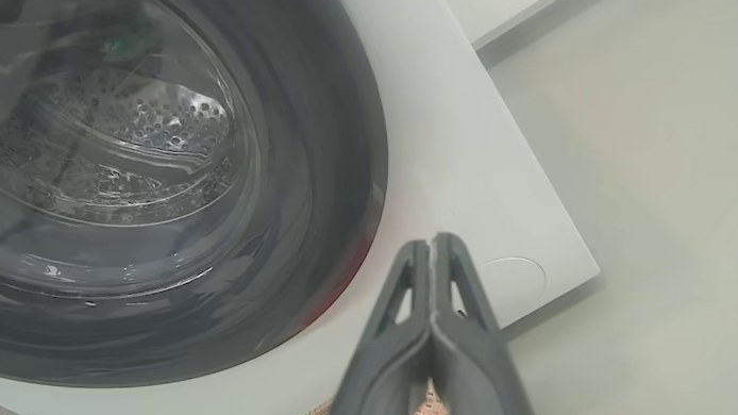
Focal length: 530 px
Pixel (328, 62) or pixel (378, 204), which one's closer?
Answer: pixel (328, 62)
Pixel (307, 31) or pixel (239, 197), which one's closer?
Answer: pixel (307, 31)
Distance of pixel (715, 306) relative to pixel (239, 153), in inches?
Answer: 18.6 inches
